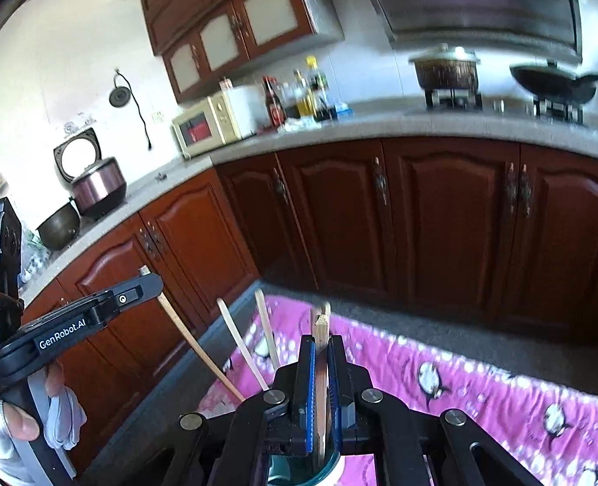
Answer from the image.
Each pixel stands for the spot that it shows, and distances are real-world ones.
The vector from the spot at (191, 205) to the spot at (311, 238) has a length of 55.6 cm.
Between the spot at (248, 219) and the spot at (477, 278), the one that comes first in depth is the spot at (477, 278).
Of the spot at (434, 161) and the spot at (191, 205), nearest the camera position is the spot at (434, 161).
From where the picture was taken, the spot at (311, 238) is about 111.0 cm away.
Looking through the camera, the spot at (246, 244) is about 140.8 cm away.
The camera is separated from the spot at (334, 306) by 122.4 cm.
The distance of the spot at (434, 161) from the spot at (246, 244) is about 102.4 cm.
